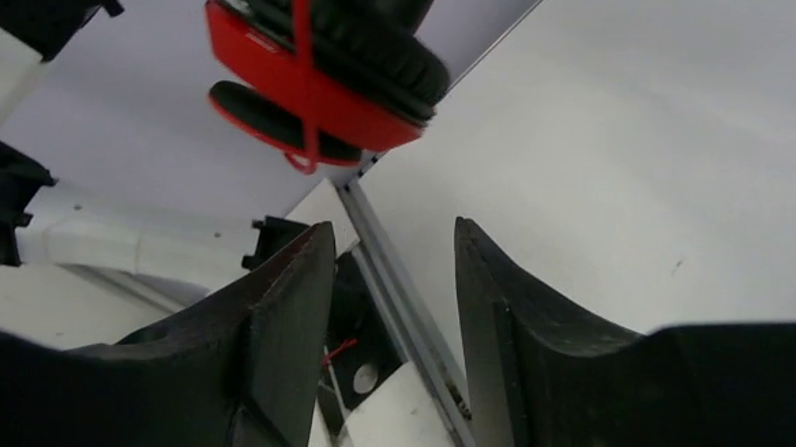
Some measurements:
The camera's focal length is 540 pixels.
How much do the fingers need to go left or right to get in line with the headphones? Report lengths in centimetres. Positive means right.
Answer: -1.5
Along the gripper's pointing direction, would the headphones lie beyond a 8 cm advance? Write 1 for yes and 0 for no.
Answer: 0
